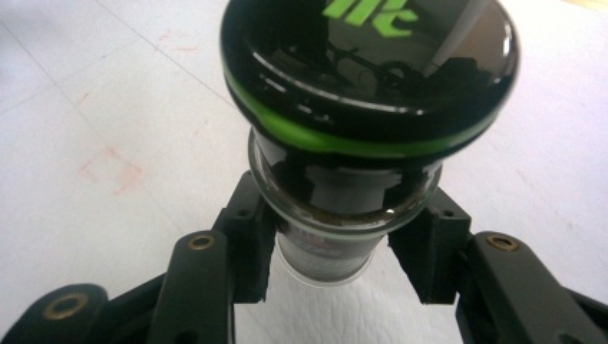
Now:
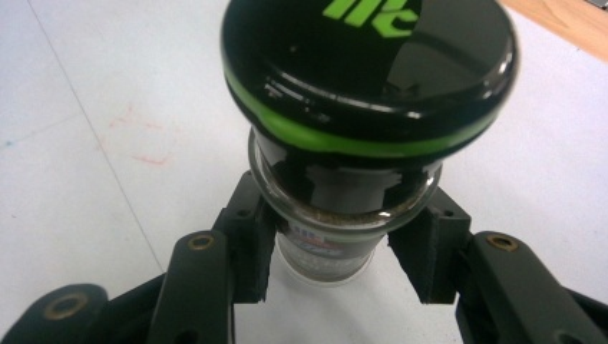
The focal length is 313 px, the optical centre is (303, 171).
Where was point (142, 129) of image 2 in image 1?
[179, 38]
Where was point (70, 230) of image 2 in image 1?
[153, 82]
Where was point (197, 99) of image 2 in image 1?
[207, 20]
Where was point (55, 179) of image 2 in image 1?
[136, 65]
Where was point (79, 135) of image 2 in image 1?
[143, 46]
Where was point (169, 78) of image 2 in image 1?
[188, 14]
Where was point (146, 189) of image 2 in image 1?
[189, 60]
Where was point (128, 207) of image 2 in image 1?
[181, 68]
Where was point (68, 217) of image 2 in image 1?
[149, 77]
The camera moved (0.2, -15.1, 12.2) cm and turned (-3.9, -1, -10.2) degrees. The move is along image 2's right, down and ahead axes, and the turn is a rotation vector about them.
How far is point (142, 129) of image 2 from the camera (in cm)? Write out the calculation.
In image 1: (179, 38)
Lens distortion: small
Without the rotation = (179, 38) rotated by (3.9, 1, 10.2) degrees = (209, -7)
Disparity in y = -7 − 129 = -136 px
Pixels from centre = -7 − 171 = -178 px
Depth = (focal length × move down − pixels from centre × move ahead) ÷ disparity = (313 × (-15.1) − (-178) × 12.2) ÷ (-136) = (-4726.3 − (-2171.6)) ÷ (-136) = -2554.7 ÷ (-136) = 18.8 cm
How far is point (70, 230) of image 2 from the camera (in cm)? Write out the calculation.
In image 1: (153, 82)
Lens distortion: small
Without the rotation = (153, 82) rotated by (3.9, 1, 10.2) degrees = (176, 34)
Disparity in y = 34 − 230 = -196 px
Pixels from centre = 34 − 171 = -137 px
Depth = (focal length × move down − pixels from centre × move ahead) ÷ disparity = (313 × (-15.1) − (-137) × 12.2) ÷ (-196) = (-4726.3 − (-1671.4)) ÷ (-196) = -3054.9 ÷ (-196) = 15.6 cm
